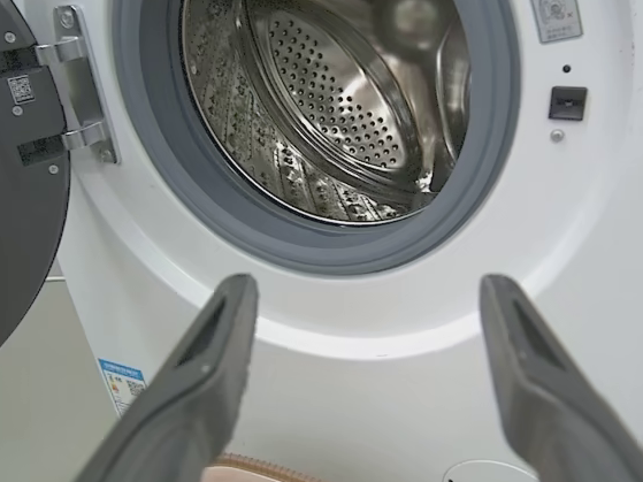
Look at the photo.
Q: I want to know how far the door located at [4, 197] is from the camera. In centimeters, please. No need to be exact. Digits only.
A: 49
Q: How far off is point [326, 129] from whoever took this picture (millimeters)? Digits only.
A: 888
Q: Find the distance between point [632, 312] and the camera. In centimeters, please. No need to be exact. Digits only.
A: 40
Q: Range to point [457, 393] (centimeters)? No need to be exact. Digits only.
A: 51
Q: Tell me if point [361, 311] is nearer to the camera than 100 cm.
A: Yes
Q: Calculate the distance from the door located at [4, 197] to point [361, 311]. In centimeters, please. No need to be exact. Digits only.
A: 32
